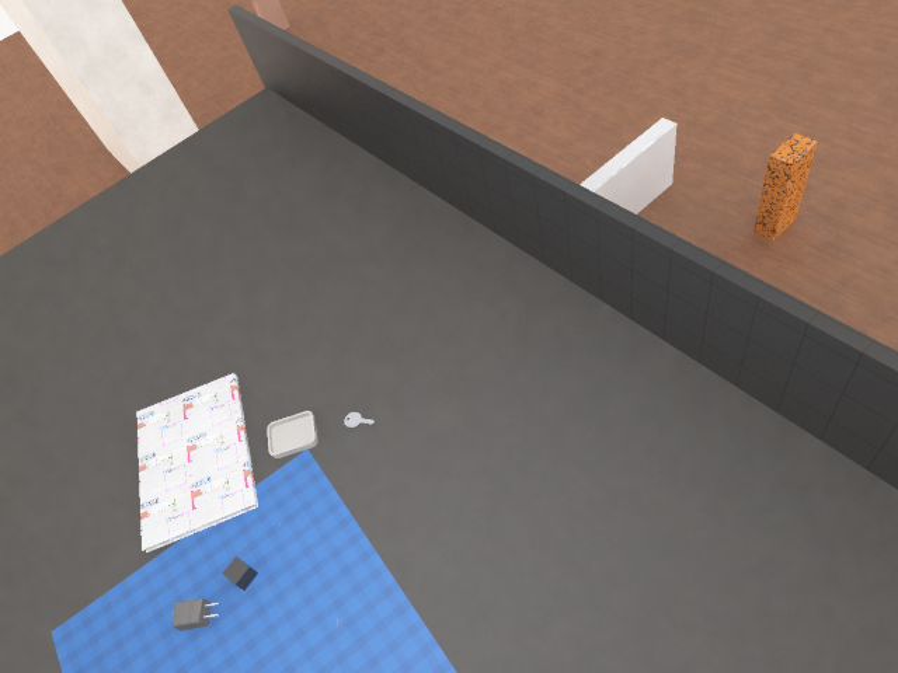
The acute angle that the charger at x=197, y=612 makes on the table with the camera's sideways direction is 6°.
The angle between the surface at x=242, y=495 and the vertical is 90°.
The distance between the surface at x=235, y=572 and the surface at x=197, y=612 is 5.7 cm.
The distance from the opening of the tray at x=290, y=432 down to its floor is 0.8 cm.
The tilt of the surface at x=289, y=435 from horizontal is 0°.
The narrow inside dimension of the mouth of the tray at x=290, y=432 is 4.8 cm.
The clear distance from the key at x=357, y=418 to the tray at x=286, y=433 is 4.0 cm.
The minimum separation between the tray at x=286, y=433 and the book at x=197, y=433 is 3.0 cm.
